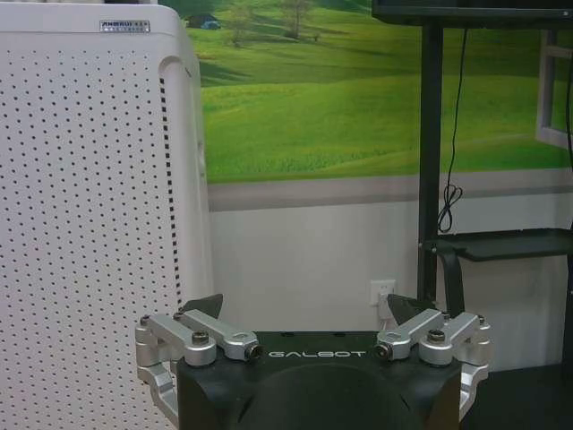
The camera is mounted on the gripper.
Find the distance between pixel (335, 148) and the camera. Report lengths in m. Seen from the camera, pixel (335, 148) lies at a depth of 1.094 metres.
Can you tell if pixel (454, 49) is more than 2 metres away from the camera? nope
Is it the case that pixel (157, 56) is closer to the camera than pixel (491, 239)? yep
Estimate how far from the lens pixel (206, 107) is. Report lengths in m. The distance from the camera to pixel (206, 107) is 1.041 metres.
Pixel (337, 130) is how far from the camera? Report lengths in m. The camera's distance to pixel (337, 130) comes out to 1.087 metres.
